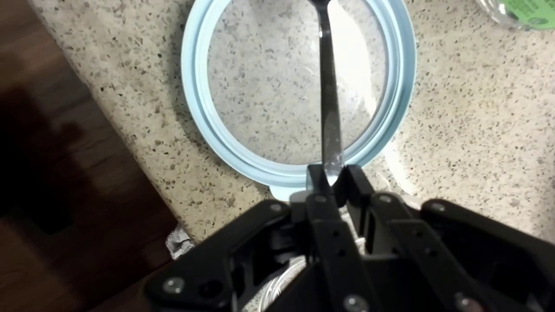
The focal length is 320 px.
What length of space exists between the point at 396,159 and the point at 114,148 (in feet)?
3.277

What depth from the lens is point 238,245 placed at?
3.91 inches

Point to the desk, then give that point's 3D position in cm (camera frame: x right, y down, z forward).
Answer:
(472, 130), at (18.7, -2.5, 30.8)

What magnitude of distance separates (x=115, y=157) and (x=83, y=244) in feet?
1.072

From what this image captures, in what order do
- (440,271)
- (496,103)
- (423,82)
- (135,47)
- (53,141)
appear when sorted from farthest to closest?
1. (53,141)
2. (496,103)
3. (423,82)
4. (135,47)
5. (440,271)

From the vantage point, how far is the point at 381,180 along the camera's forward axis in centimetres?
29.7

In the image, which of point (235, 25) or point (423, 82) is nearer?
point (235, 25)

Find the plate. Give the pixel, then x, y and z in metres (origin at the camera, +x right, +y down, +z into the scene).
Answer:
[196, 86], at (-0.061, -0.051, 0.231)

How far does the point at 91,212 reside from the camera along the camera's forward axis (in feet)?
3.534

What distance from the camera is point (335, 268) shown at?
8.2 centimetres

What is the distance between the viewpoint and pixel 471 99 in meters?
0.301

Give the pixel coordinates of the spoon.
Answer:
[328, 82]

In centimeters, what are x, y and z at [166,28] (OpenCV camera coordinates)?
(-8.1, -9.2, 22.8)

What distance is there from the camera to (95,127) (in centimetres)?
102.3

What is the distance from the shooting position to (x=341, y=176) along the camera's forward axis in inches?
6.52

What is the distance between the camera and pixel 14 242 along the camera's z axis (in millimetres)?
1038

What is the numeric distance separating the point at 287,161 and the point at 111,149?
37.78 inches

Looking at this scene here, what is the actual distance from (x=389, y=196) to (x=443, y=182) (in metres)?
0.217

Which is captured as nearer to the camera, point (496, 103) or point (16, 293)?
point (496, 103)

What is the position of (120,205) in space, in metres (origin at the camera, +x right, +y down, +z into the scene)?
(-0.545, 0.166, 1.091)
